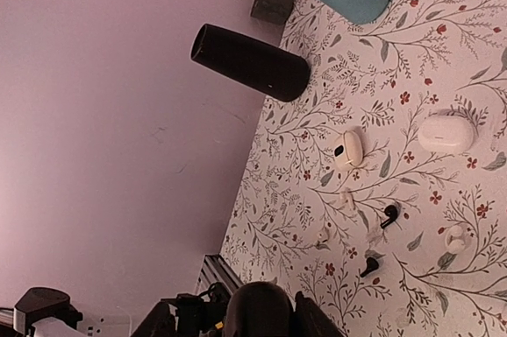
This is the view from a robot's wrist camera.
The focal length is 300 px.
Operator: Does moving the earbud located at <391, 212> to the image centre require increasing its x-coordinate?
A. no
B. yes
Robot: A
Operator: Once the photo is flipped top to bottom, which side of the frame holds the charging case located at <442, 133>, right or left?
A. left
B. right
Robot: B
